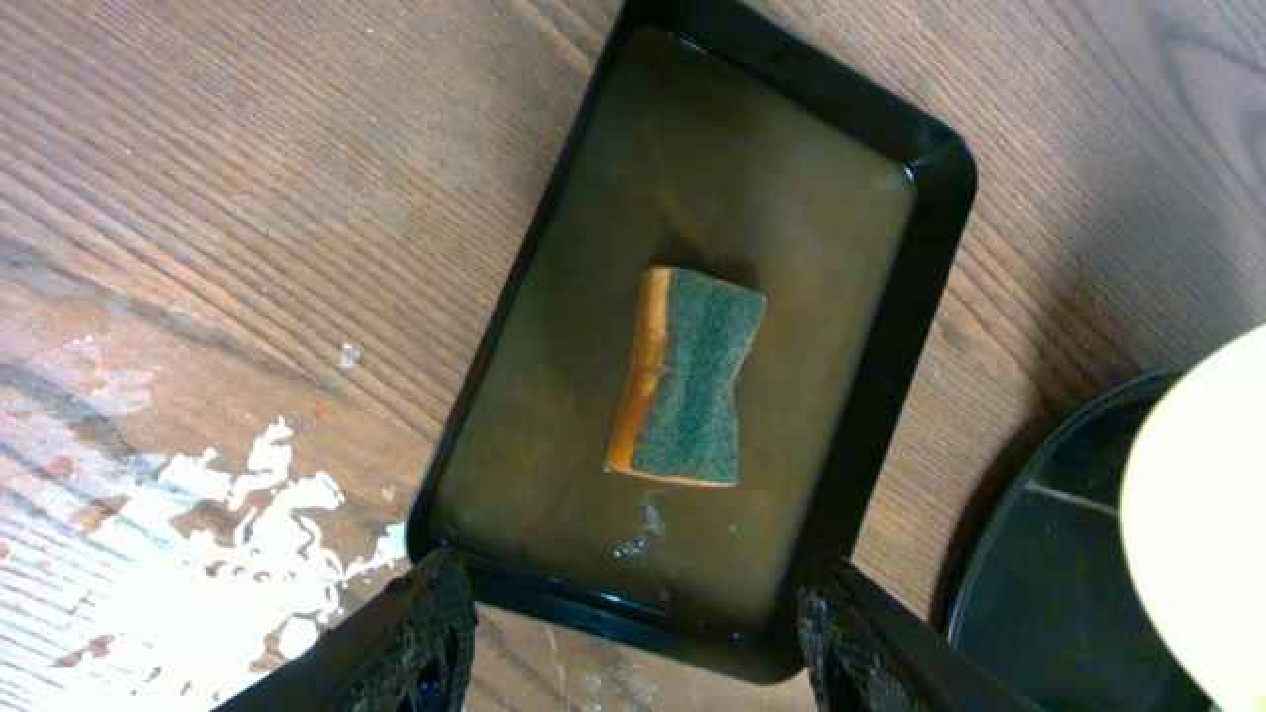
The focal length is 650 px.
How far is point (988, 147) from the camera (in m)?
0.357
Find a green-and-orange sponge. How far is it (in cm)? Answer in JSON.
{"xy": [687, 376], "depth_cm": 27.7}
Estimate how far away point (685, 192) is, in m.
0.305
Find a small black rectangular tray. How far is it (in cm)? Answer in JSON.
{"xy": [930, 218], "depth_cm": 32.1}
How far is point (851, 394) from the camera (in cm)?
32.6
